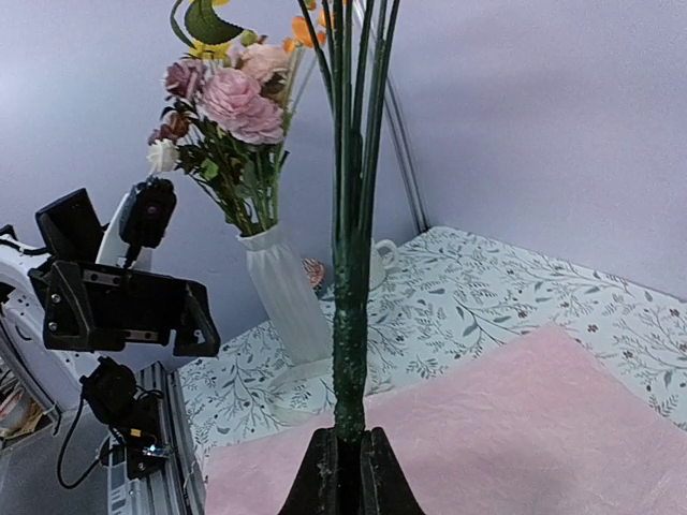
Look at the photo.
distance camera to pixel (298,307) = 20.9in.
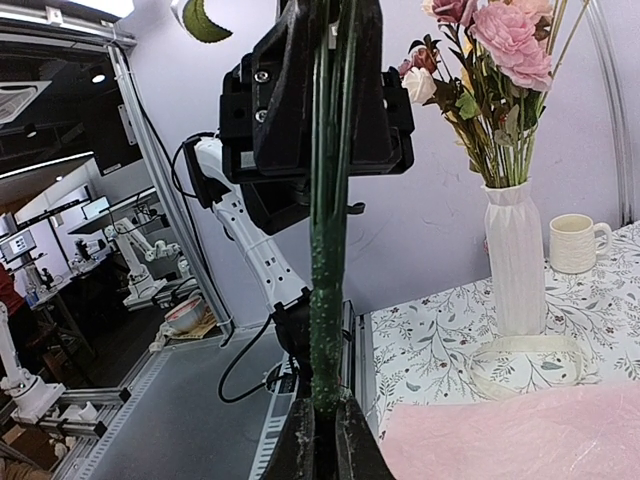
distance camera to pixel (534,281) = 15.8in.
